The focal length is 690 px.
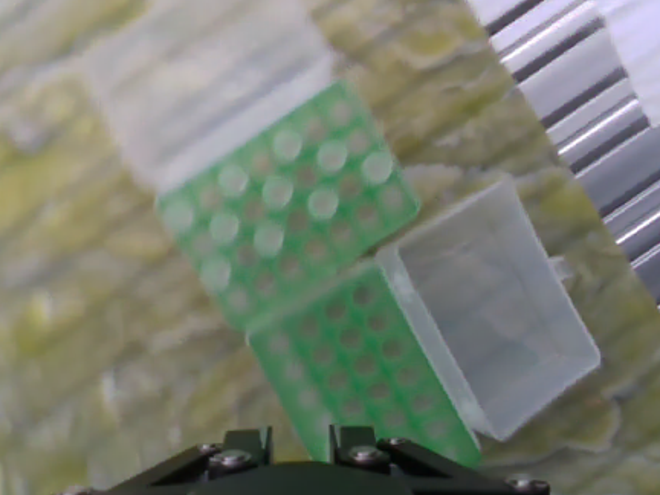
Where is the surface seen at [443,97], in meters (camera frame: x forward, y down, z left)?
(0.505, -0.110, -0.083)

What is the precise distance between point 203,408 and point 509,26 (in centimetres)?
35.9

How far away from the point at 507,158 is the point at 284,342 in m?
0.23

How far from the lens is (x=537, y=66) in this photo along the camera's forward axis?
509 millimetres

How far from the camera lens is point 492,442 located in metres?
0.52

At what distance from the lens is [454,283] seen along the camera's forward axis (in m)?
0.51

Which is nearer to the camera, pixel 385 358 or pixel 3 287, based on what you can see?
pixel 385 358

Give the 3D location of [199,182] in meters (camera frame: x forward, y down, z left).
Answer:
(0.366, -0.035, 0.070)

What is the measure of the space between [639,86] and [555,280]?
187 millimetres

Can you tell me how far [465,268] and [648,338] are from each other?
0.484ft

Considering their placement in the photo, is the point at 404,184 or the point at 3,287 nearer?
the point at 404,184

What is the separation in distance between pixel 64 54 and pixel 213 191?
210 mm

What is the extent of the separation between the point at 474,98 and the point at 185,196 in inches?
9.59

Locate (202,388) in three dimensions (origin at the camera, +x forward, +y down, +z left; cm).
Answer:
(51.3, 10.6, 9.5)

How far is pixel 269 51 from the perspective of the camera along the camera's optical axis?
0.50m

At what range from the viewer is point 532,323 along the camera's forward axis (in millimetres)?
515

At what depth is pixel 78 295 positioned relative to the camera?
505mm

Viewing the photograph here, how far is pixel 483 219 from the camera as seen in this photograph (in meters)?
0.51

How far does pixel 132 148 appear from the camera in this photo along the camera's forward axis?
1.633 feet

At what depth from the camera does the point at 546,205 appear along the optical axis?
51.4 cm
